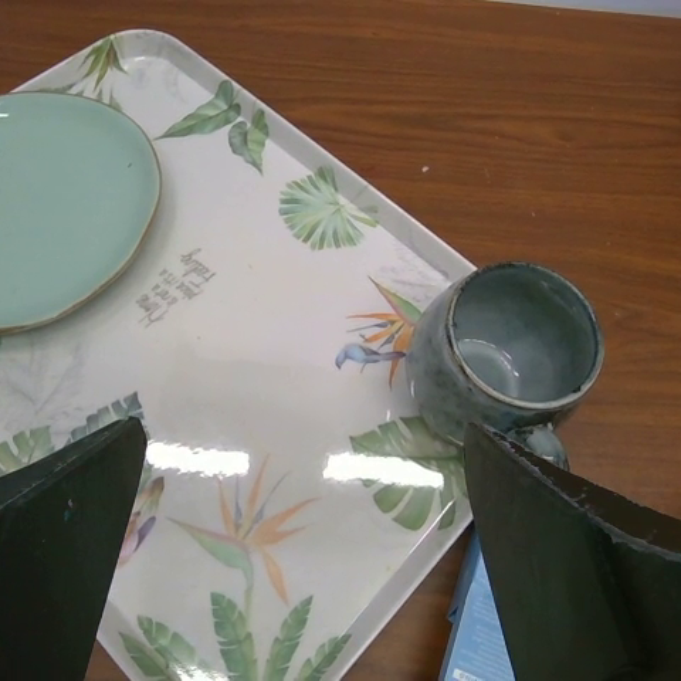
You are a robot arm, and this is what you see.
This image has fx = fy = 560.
Would you say the grey mug or the leaf-patterned tray located at (300, 500) is farther from the gripper's fingertips?
the grey mug

To come in line with the stationary gripper, must the pale green plate located at (16, 205) move to the left?
no

The leaf-patterned tray located at (300, 500) stays where it is. Does the blue box located at (475, 651) need to move up or down in the image to get there?
up

